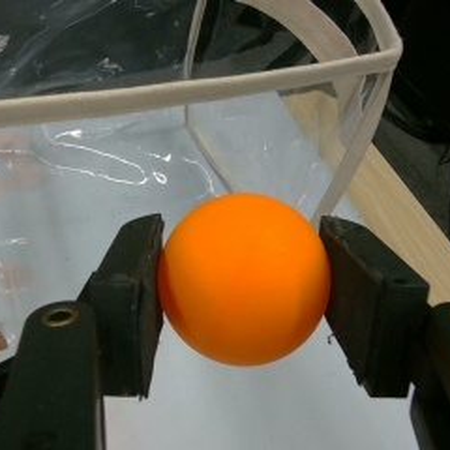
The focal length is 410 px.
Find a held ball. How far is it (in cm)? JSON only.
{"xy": [242, 280], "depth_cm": 8.5}
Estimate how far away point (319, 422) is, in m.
0.288
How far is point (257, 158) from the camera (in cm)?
42.9
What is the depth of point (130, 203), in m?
0.371
